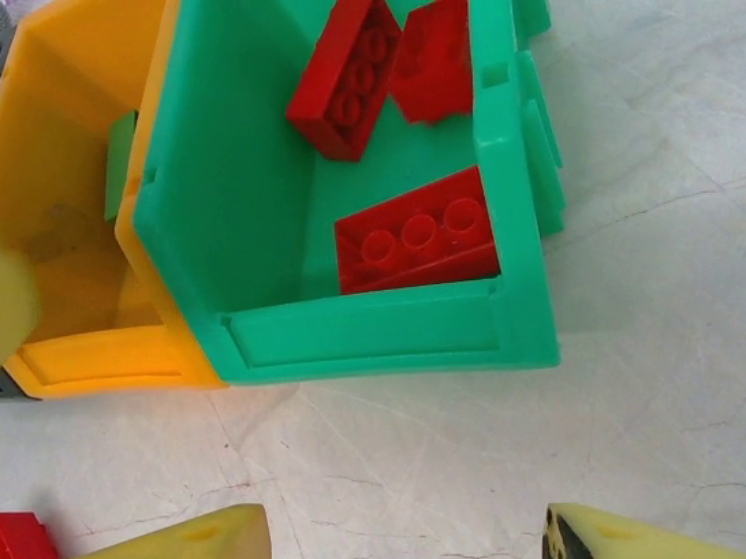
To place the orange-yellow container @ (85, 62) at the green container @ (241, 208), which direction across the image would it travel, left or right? right
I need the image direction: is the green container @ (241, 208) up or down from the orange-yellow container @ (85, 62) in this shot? down
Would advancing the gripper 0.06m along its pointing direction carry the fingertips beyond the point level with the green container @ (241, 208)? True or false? false
